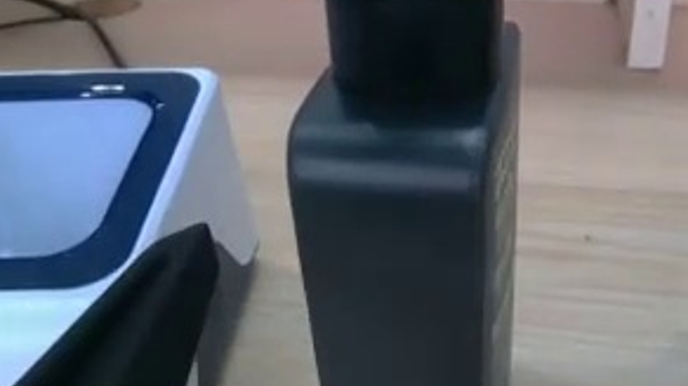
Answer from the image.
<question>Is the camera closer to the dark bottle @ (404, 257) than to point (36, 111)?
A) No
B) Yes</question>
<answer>B) Yes</answer>
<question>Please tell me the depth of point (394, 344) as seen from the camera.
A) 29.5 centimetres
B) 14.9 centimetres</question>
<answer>B) 14.9 centimetres</answer>
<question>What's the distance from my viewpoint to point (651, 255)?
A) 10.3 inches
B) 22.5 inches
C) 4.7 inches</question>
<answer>A) 10.3 inches</answer>
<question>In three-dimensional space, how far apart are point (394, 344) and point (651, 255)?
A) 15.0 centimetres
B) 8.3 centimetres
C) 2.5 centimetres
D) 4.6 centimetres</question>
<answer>A) 15.0 centimetres</answer>
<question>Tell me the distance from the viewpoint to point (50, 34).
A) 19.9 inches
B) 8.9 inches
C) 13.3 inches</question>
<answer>A) 19.9 inches</answer>
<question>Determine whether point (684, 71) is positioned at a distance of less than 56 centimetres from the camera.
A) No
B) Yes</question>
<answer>B) Yes</answer>
